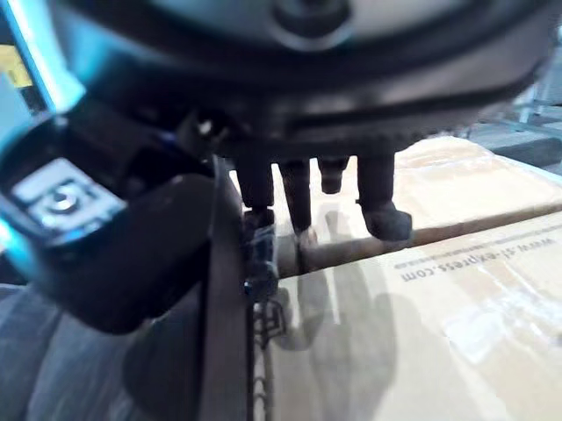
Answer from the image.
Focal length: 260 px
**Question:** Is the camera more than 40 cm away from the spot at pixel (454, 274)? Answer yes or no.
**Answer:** no

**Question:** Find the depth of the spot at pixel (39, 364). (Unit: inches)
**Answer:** about 5.1 in

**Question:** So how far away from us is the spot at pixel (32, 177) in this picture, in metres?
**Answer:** about 0.045 m

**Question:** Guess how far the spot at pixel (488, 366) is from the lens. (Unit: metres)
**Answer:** about 0.106 m

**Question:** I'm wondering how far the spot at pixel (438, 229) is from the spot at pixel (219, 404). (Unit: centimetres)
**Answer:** about 17.3 cm

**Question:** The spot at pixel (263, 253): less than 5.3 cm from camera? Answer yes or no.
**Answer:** no

